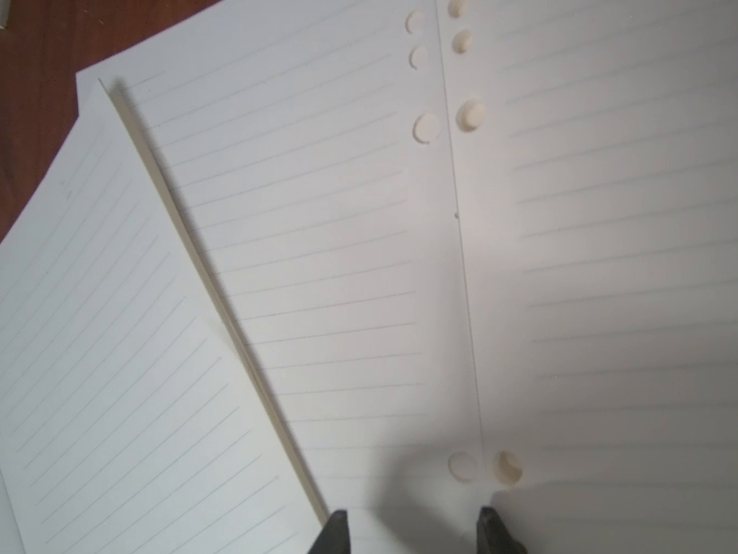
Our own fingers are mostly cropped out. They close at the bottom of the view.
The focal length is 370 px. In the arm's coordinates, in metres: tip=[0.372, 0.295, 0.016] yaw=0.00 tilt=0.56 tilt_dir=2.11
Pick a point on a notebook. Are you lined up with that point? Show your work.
Notebook: at (114, 508)
Where the gripper would land: (430, 527)
Error right in the image ≈ -0.126 m
Error up in the image ≈ -0.014 m, ignoring height (the point only appears above the landing spot because of the viewpoint)
Image right, in the arm's axes = (cos(yaw), sin(yaw)) = (cos(0.00), sin(0.00)) = (1.000, 0.000)
Image up, in the arm's axes = (-sin(yaw), cos(yaw)) = (0.000, 1.000)
Move = error right * image right + error up * image up = -0.126 * (1.000, 0.000) + (-0.014) * (0.000, 1.000) = (-0.126, -0.014) m
Target = tip + move = (0.372, 0.295) + (-0.126, -0.014) = (0.246, 0.281) m
Length of the move = sqrt((-0.126)^2 + (-0.014)^2) = 0.127 m
Lined up (within 0.02 m)? 0.127 >= 0.02, so no
